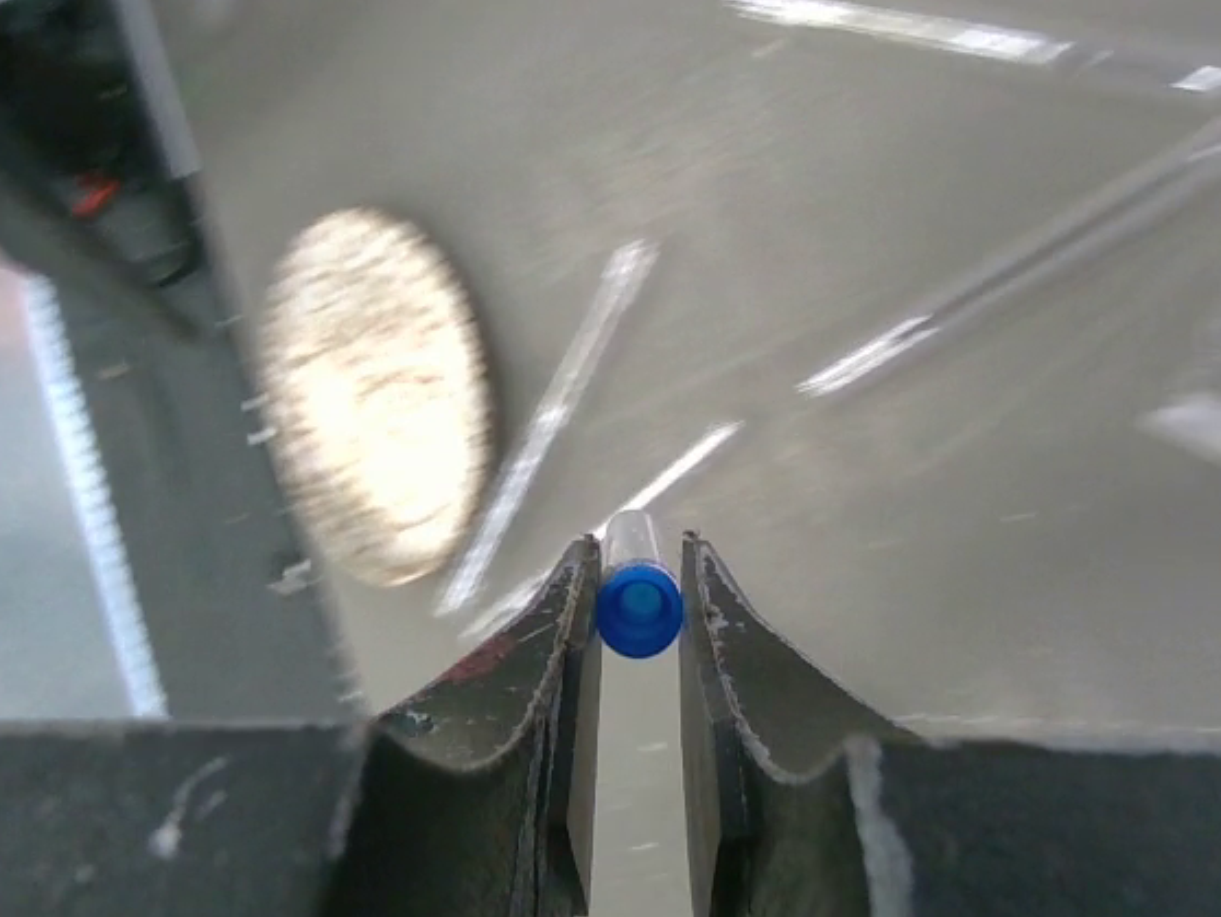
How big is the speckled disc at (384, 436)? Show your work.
Actual size ~ 17.2 cm
Opposite edges: (347, 210), (409, 581)
Apparent size = sqrt((409 - 347)**2 + (581 - 210)**2) = 376 px
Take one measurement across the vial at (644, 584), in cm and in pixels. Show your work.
Actual size ~ 1.1 cm
Opposite edges: (602, 584), (677, 584)
Apparent size = 677 - 602 = 75 px
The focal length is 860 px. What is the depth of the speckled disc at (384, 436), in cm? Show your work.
Depth = focal length * actual size / apparent size = 860 * 17.2 / 376 = 39.3 cm
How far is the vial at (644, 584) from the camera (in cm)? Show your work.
Depth = focal length * actual size / apparent size = 860 * 1.1 / 75 = 12.6 cm
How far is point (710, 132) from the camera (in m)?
0.342
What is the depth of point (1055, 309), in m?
0.297
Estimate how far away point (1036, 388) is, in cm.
29.9
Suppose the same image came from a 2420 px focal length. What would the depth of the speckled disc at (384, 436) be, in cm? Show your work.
Depth = focal length * actual size / apparent size = 2420 * 17.2 / 376 = 110.7 cm
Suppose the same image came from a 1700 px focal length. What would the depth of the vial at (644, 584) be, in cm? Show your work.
Depth = focal length * actual size / apparent size = 1700 * 1.1 / 75 = 24.9 cm
